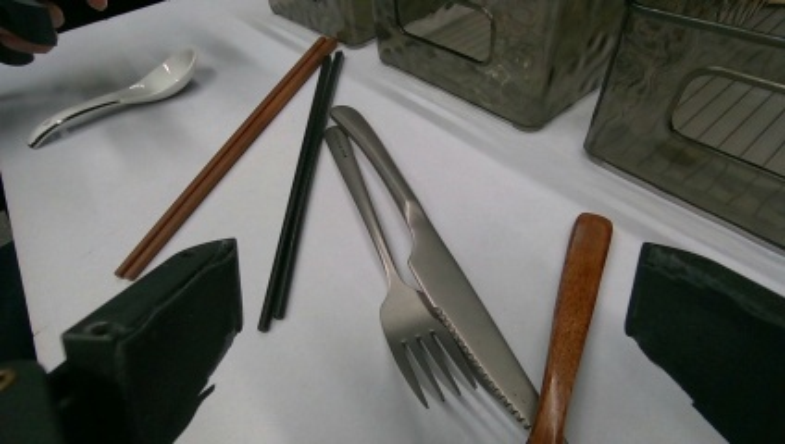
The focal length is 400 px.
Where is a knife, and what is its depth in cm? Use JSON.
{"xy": [456, 308], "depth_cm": 16.3}
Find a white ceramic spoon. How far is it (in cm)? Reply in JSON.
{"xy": [167, 78], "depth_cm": 31.5}
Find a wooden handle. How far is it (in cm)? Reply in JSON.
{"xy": [593, 230], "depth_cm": 17.7}
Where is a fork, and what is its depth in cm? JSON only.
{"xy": [417, 335], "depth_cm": 15.9}
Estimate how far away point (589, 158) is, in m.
0.216
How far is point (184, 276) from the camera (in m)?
0.069
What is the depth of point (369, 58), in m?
0.323
